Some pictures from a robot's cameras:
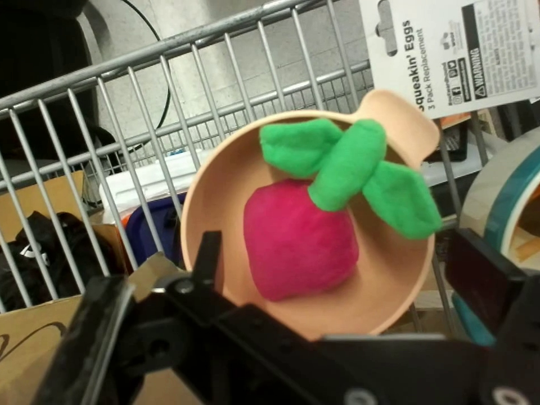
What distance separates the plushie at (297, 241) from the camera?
0.190 metres
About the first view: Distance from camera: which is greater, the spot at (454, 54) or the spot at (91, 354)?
the spot at (454, 54)
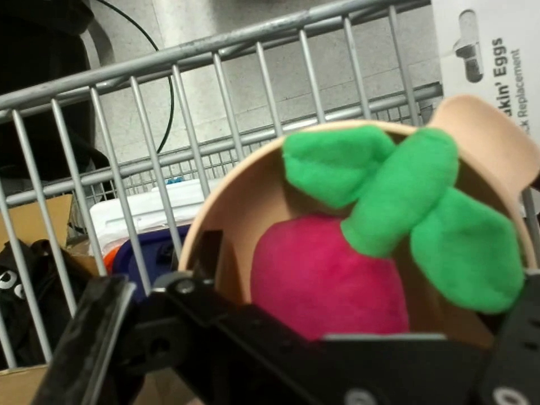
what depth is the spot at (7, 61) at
0.603 metres
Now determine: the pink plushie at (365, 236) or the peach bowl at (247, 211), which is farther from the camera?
the peach bowl
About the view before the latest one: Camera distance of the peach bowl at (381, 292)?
0.213 metres
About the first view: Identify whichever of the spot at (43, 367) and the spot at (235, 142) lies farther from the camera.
the spot at (235, 142)
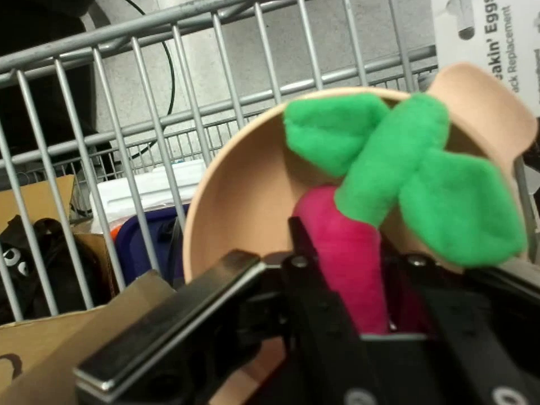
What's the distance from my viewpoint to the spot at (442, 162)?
0.122 metres
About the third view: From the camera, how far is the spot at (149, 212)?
0.581 metres
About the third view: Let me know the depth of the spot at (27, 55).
0.192 metres
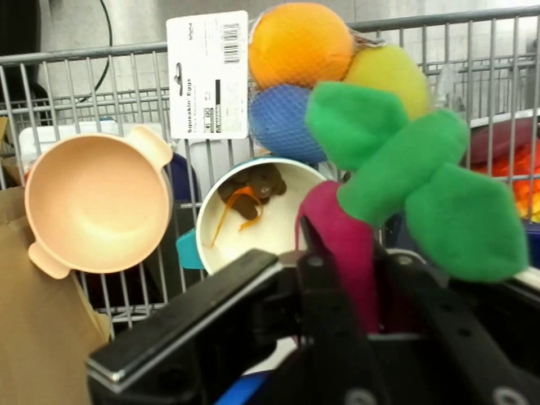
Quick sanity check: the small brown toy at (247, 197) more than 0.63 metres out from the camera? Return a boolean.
false
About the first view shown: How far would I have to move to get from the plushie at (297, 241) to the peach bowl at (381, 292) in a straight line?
0.058 metres
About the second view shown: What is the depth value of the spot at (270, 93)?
0.184 metres
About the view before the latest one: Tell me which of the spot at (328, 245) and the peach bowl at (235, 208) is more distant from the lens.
the peach bowl at (235, 208)
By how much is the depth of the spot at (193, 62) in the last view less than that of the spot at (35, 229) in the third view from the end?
0.256 metres
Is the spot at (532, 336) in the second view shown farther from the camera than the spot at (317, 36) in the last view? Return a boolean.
false
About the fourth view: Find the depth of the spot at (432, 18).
0.361 metres
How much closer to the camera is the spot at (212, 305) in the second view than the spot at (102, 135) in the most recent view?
0.217 metres
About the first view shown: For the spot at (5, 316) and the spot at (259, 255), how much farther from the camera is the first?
0.059 metres
